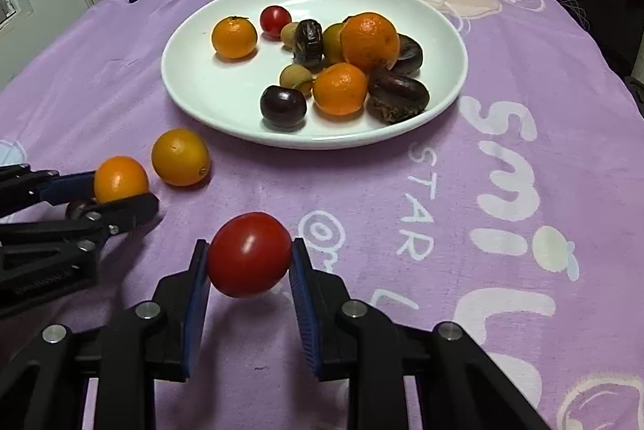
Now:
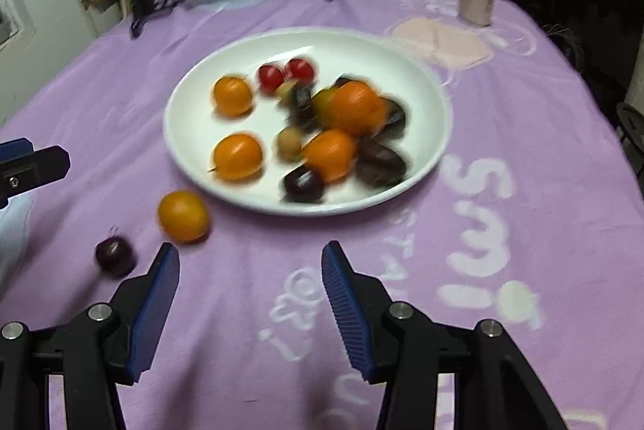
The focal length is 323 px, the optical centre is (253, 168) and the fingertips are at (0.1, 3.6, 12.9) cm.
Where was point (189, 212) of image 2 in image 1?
[186, 153]
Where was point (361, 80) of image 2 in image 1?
[373, 13]
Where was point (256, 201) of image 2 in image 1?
[262, 135]
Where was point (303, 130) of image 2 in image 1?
[311, 67]
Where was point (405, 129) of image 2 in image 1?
[420, 66]
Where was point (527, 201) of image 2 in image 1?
[550, 146]
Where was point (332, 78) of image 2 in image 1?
[340, 19]
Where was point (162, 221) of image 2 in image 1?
[157, 164]
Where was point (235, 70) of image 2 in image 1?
[237, 14]
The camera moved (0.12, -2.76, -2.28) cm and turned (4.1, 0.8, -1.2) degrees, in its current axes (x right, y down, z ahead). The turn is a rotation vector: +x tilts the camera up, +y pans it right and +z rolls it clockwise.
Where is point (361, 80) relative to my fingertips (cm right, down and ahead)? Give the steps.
Match in image 1: (373, 13)
Lens distortion: too large to triangulate
Depth by eye ≈ 22.8 cm
Right of the camera ≈ 8.2 cm
Down from the camera ≈ -6.6 cm
Offset = (right, down, depth) - fingertips = (8.2, -6.6, 22.8) - (0.1, 3.6, 12.9) = (8.1, -10.2, 9.9) cm
Would closing now pinch that exact spot? no
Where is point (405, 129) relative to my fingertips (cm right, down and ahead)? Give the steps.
Match in image 1: (420, 66)
Lens distortion: too large to triangulate
Depth by eye ≈ 26.0 cm
Right of the camera ≈ 13.4 cm
Down from the camera ≈ -3.4 cm
Offset = (right, down, depth) - fingertips = (13.4, -3.4, 26.0) - (0.1, 3.6, 12.9) = (13.3, -7.0, 13.1) cm
Would closing now pinch that exact spot? no
